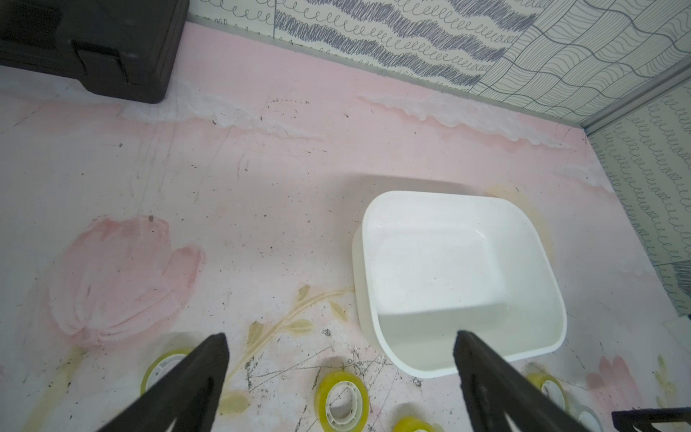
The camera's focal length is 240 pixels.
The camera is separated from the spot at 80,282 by 20.7cm.
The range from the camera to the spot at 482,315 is 31.3cm.
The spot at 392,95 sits 42.3cm from the camera.
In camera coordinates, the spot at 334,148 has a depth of 34.3cm.
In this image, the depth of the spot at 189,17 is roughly 36.5cm.
